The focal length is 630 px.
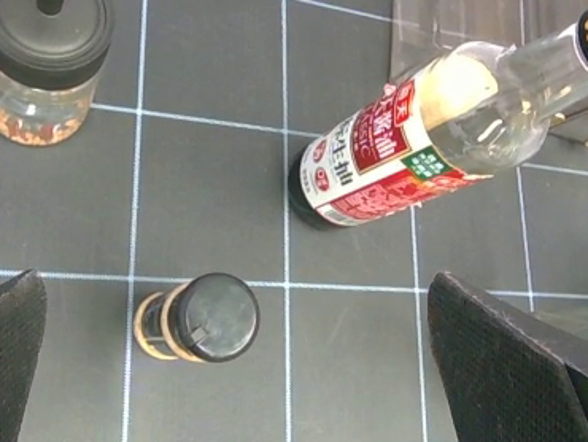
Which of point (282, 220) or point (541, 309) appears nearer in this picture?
point (282, 220)

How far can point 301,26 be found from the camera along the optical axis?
0.467 m

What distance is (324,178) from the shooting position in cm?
38.4

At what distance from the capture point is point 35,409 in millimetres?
338

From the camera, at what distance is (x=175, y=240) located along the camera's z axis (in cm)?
39.2

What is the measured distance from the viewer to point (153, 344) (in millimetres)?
347

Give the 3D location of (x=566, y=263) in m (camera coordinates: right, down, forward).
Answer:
(0.225, 0.035, 0.534)

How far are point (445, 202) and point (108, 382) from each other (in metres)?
0.283

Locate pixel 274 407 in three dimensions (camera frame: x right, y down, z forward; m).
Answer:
(-0.013, 0.119, 0.399)

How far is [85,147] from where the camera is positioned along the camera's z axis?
0.378 meters

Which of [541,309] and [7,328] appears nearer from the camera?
[7,328]

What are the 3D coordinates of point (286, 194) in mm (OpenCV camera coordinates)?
(-6, -18, 433)

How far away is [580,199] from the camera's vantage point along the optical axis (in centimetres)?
55.7

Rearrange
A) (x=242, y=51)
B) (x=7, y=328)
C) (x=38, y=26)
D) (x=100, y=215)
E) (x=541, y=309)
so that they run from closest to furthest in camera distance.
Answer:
1. (x=7, y=328)
2. (x=38, y=26)
3. (x=100, y=215)
4. (x=242, y=51)
5. (x=541, y=309)

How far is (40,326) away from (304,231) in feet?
0.978

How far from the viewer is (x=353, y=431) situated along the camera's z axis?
16.54 inches

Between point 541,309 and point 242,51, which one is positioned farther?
point 541,309

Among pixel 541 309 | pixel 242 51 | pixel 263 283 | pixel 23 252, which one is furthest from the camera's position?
pixel 541 309

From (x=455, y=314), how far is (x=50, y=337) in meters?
0.281

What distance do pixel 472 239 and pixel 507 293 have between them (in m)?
0.051

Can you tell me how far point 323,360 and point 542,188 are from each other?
0.254 meters

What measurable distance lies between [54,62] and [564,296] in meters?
0.435

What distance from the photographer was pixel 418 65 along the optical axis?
497 millimetres
